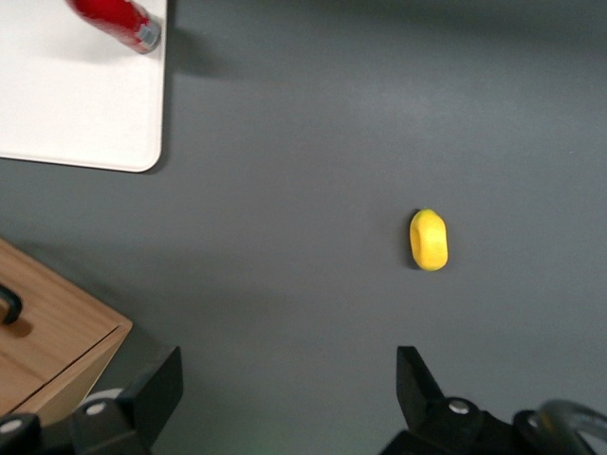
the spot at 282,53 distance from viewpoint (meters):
0.482
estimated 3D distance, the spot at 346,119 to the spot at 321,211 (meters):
0.131
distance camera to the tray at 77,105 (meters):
0.489
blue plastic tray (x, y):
Blue plastic tray not visible.
